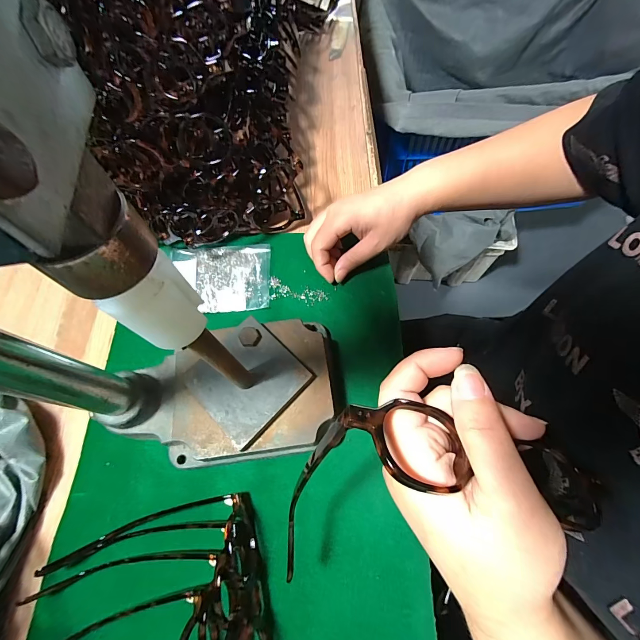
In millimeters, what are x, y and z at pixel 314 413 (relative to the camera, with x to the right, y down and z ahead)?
(-4, 75, 264)

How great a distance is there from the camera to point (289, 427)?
260mm

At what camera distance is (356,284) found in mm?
342

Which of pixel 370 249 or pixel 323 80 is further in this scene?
pixel 323 80

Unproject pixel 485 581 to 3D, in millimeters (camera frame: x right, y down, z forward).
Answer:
(67, 107, 134)

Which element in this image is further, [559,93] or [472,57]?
[472,57]

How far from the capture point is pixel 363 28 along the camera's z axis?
763mm

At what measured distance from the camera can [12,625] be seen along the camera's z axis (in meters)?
0.24

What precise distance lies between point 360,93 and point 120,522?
22.57 inches

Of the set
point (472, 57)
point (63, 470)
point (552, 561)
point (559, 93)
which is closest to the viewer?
point (552, 561)

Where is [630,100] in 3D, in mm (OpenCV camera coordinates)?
(227, -161, 240)

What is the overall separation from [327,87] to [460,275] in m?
0.81

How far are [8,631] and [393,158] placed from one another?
92.2 centimetres

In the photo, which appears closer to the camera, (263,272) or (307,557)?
(307,557)

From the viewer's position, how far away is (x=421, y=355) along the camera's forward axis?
0.539 ft

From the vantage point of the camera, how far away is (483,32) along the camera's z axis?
3.012 feet

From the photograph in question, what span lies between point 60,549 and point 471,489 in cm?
31.6

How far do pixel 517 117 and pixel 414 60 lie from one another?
491 mm

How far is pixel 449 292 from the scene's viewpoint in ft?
3.83

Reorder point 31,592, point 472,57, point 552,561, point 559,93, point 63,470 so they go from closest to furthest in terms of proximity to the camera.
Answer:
point 552,561
point 31,592
point 63,470
point 559,93
point 472,57

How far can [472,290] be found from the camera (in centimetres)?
117.5

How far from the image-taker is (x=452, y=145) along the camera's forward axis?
0.75 metres

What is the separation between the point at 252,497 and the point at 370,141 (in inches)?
16.97
